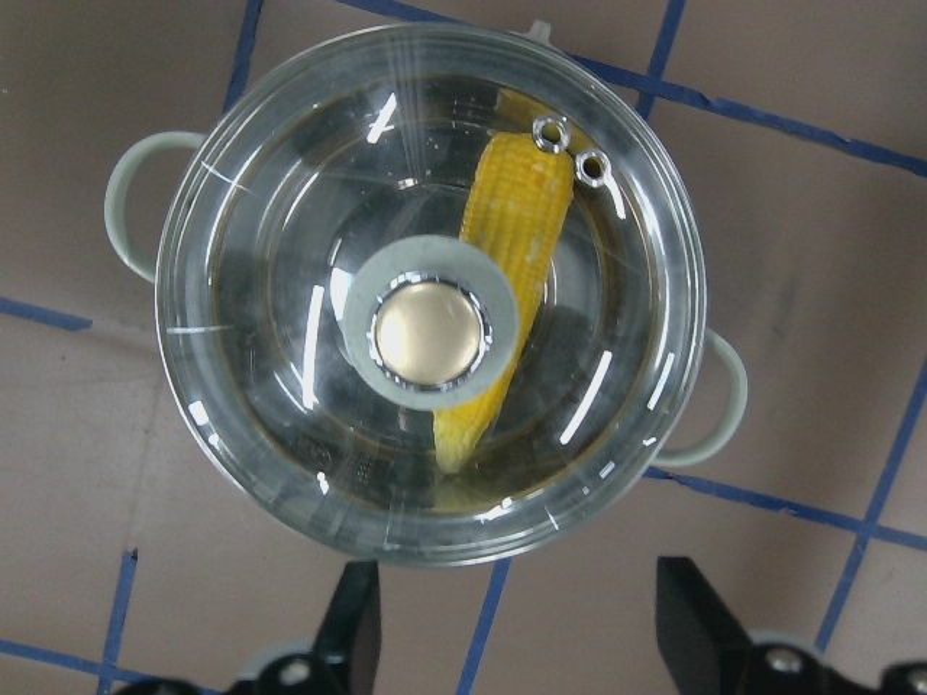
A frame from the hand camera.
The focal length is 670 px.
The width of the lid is 24.2 cm.
